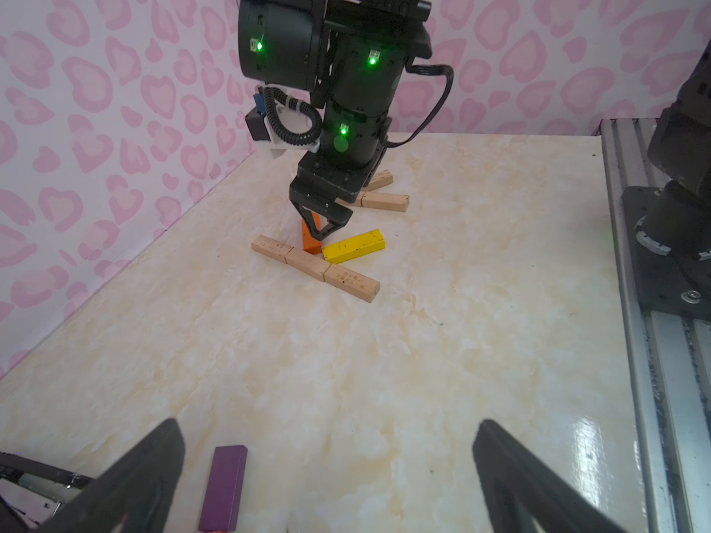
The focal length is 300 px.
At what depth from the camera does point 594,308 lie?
1.139ft

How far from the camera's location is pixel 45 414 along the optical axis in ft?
1.112

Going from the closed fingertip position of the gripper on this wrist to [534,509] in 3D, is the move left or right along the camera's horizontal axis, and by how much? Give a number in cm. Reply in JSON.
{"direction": "right", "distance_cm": 4.9}

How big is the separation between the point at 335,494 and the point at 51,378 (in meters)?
0.418

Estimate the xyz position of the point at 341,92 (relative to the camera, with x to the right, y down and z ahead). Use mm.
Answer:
(-12, -131, 238)

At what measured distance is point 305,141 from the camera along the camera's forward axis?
0.895 ft

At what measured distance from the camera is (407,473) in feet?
0.871

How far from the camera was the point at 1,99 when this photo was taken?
1.189 feet

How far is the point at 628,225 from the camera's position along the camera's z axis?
0.406 meters

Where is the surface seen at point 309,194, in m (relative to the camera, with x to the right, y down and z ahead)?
(-0.048, -0.068, 0.298)

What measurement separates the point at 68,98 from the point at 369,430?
622 millimetres

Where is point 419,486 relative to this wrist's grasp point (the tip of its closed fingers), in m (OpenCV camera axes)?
(0.062, 0.123, 0.163)

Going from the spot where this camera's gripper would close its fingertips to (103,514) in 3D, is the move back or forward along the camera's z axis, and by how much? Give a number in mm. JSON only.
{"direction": "back", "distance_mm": 36}

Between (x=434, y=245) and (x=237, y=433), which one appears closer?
(x=237, y=433)

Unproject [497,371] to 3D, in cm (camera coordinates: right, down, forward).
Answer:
(14.0, 9.8, 31.5)

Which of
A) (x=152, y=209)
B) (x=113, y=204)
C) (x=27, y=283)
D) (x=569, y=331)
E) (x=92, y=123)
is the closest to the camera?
(x=569, y=331)

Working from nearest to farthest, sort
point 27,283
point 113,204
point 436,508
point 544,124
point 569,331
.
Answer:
point 436,508, point 569,331, point 27,283, point 113,204, point 544,124

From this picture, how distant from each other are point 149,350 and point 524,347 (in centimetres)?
45.9

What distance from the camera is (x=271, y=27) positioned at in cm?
20.0

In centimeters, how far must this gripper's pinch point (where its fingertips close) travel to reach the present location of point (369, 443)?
21.6

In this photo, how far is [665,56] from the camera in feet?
1.700

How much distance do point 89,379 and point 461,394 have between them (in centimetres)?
45.9

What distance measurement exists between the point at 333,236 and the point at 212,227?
0.827ft

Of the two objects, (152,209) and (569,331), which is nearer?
(569,331)

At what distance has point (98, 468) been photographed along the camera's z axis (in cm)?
29.2

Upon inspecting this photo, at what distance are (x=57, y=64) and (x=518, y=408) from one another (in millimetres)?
735

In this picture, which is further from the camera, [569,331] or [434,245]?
[434,245]
